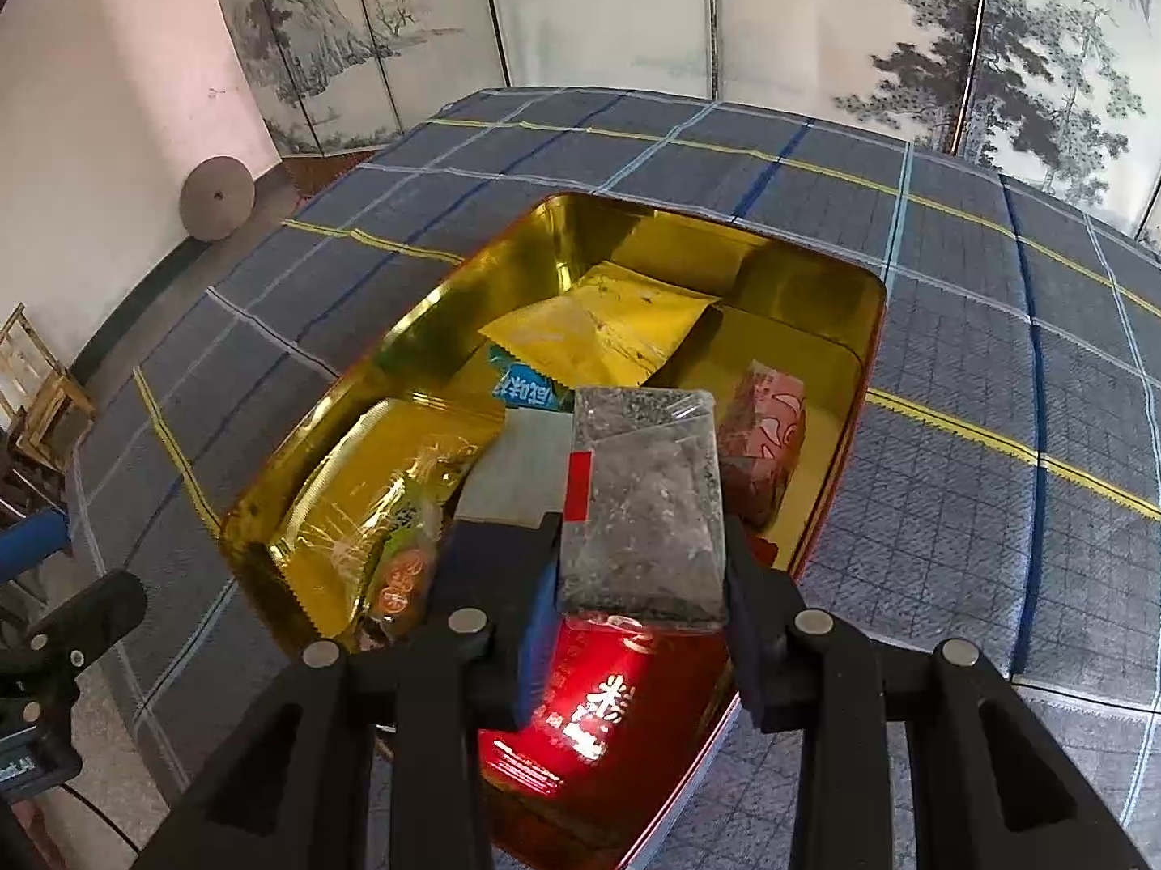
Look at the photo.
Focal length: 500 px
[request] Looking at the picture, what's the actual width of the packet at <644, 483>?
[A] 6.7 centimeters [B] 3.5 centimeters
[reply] [B]
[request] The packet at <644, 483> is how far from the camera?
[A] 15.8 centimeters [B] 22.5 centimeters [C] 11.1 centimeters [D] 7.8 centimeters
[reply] [C]
